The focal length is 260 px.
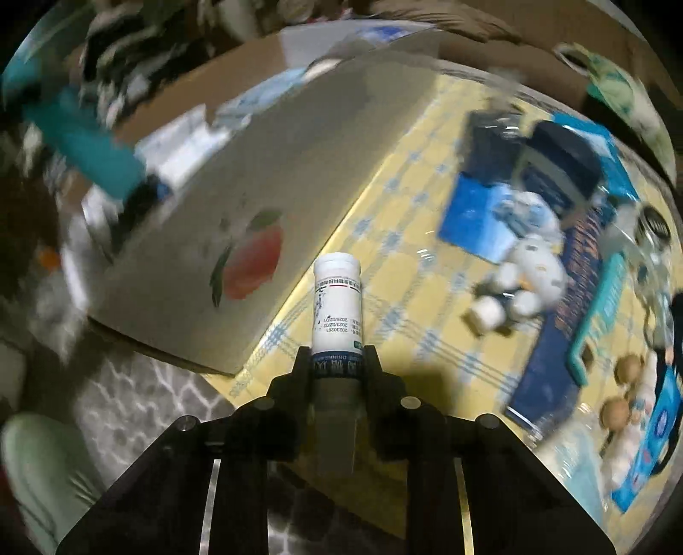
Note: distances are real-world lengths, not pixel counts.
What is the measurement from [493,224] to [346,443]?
0.550 ft

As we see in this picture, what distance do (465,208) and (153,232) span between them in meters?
0.188

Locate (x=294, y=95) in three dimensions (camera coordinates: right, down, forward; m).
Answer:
(-0.018, -0.080, 0.090)

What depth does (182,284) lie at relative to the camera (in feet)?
0.284

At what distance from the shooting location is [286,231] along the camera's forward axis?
5.28 inches

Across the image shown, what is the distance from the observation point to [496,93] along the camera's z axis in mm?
267

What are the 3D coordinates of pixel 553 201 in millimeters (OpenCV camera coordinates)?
(165, -62, 141)

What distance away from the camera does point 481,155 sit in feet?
0.572

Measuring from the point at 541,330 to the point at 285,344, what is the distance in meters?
0.153

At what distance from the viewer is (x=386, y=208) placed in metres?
0.181

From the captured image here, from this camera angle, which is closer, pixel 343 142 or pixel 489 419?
pixel 489 419

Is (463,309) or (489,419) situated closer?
(489,419)

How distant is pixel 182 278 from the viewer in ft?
0.283

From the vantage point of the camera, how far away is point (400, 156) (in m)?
0.206

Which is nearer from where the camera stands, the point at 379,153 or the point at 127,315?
the point at 127,315

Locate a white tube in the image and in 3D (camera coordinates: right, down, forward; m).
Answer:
[337,311], at (0.001, 0.013, 0.121)

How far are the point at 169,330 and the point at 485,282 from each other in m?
0.171

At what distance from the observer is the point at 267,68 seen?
29.5 cm
